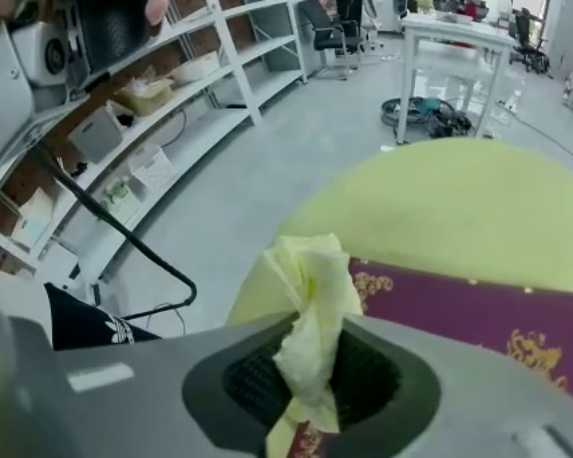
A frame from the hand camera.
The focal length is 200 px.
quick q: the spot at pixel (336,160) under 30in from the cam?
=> no
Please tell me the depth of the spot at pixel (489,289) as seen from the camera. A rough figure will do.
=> Looks like 10cm.
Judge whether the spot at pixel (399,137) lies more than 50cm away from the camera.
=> yes
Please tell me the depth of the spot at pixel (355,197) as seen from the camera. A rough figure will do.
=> Somewhere near 22cm.
